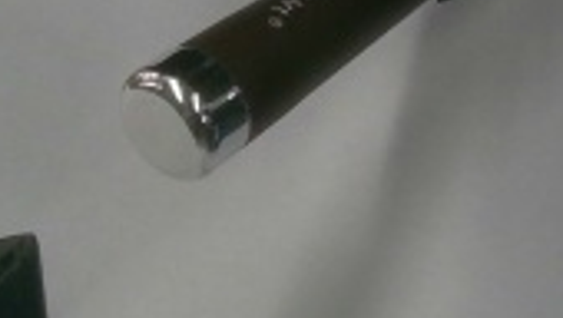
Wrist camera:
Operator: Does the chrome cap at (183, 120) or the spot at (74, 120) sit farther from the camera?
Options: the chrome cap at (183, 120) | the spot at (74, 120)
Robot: the spot at (74, 120)
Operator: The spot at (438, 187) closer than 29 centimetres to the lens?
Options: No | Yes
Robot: Yes
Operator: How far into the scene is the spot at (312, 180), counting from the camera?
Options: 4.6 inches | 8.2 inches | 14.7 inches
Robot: 8.2 inches
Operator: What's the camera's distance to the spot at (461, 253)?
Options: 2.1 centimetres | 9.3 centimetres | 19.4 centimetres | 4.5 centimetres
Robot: 19.4 centimetres
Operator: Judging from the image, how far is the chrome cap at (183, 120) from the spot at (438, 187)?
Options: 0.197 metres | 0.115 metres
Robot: 0.115 metres
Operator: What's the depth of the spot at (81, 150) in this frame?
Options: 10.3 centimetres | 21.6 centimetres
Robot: 21.6 centimetres
